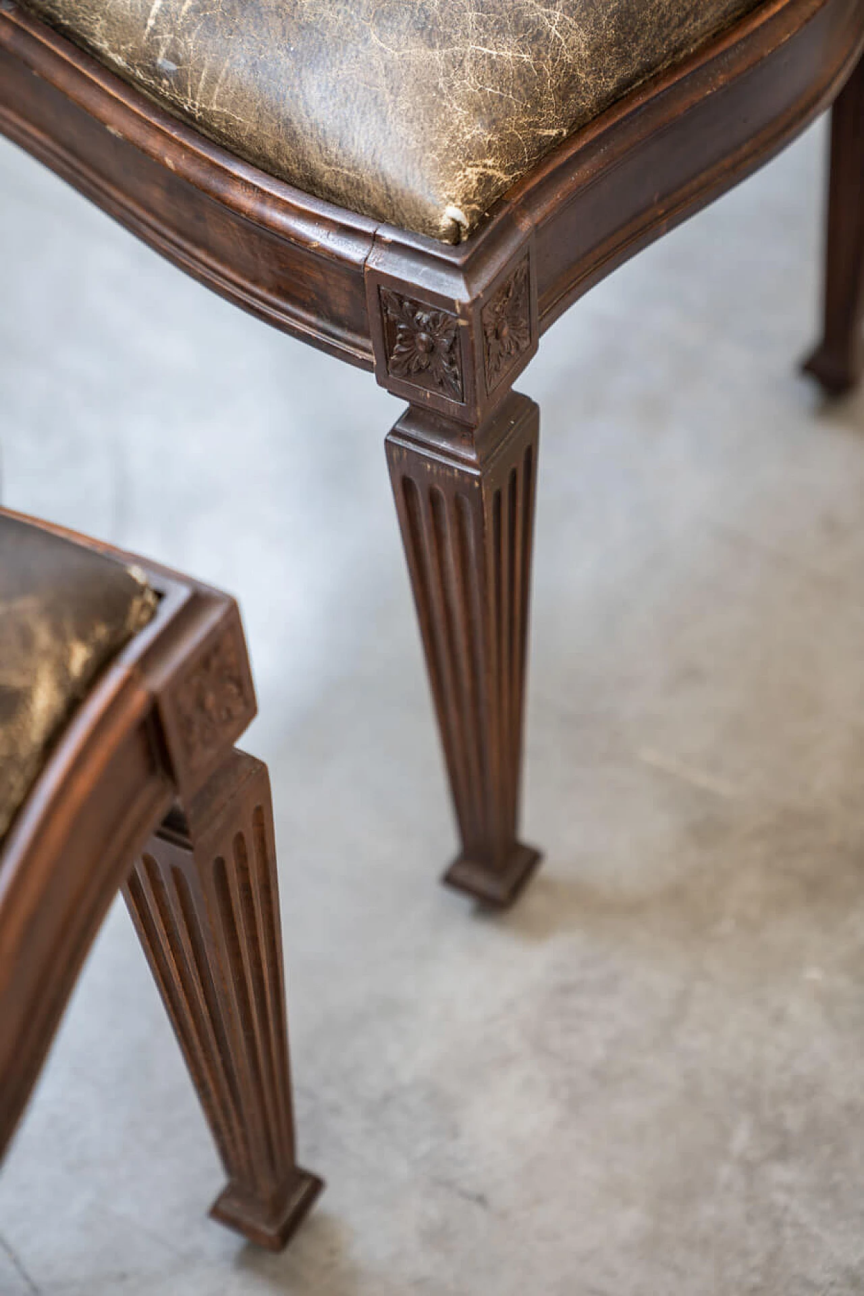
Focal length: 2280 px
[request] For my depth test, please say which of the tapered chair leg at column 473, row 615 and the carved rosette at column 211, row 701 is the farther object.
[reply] The tapered chair leg
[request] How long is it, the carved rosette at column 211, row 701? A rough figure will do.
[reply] Roughly 6 centimeters
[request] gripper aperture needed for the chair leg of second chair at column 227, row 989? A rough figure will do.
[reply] Roughly 6 centimeters
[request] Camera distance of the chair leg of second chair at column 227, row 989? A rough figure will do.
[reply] Roughly 106 centimeters
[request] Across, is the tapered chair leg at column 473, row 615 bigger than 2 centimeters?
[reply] Yes
